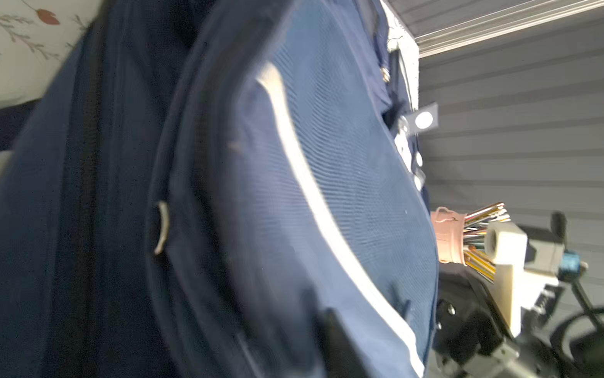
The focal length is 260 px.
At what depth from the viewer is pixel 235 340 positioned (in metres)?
0.075

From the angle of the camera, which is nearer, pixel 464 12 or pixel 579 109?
pixel 579 109

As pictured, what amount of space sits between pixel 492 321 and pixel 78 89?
35.6cm

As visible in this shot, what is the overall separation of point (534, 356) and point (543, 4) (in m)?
0.639

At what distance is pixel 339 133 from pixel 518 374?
0.303 m

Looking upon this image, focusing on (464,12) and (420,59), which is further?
(420,59)

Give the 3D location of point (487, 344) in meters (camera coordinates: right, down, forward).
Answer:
(0.170, 0.133, 0.263)

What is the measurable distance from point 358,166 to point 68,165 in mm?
130

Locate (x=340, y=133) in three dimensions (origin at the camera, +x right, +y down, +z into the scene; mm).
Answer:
(17, -25, 122)

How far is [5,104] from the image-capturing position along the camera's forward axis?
0.123 m

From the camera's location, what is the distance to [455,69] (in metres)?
0.675

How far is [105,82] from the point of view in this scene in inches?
4.15

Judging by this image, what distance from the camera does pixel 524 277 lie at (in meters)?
0.258

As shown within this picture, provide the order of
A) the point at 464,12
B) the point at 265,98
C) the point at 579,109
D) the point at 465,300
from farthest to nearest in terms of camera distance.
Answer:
the point at 464,12
the point at 579,109
the point at 465,300
the point at 265,98

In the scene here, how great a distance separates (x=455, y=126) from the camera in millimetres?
677

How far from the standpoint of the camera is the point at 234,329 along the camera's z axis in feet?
0.238

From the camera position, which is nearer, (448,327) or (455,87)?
(448,327)

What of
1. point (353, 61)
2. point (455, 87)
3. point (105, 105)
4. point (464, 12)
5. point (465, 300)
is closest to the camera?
point (105, 105)

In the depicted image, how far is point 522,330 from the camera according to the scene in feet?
0.929

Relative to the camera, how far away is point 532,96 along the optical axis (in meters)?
0.588

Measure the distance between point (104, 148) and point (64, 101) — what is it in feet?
0.098

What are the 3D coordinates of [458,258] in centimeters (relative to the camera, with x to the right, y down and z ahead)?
(28.8, 11.9, 51.6)

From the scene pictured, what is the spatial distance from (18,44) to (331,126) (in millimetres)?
174
